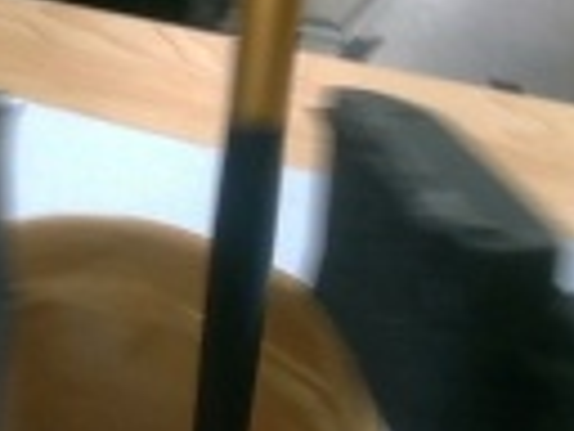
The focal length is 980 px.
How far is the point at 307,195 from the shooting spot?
0.946ft

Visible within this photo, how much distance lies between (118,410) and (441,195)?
98mm

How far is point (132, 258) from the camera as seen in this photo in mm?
154

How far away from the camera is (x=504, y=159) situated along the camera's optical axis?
337 mm

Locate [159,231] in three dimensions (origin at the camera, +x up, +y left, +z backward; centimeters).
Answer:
(-0.2, 2.0, -15.3)

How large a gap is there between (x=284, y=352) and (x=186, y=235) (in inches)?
0.92

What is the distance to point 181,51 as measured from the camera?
386 millimetres

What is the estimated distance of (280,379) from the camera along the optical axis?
149 millimetres

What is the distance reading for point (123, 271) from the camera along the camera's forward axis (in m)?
0.155

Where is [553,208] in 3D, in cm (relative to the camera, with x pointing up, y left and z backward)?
(0.2, -7.8, -31.6)

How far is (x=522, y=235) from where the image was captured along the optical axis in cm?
8.0

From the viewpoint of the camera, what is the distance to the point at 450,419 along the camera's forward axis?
3.34 inches

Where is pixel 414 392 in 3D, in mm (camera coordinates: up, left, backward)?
(-16, -11, -90)

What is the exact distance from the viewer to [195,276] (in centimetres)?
15.3
